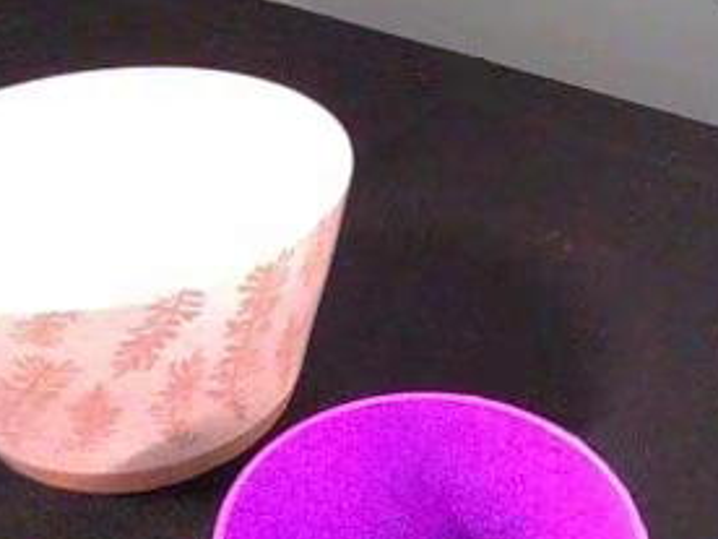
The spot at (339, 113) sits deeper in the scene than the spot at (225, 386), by 21.7 cm.
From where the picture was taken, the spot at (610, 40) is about 79.7 cm away.
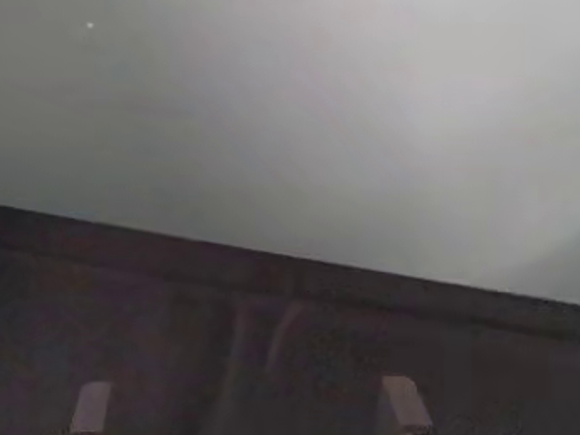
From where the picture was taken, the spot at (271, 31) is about 63.3 cm away.
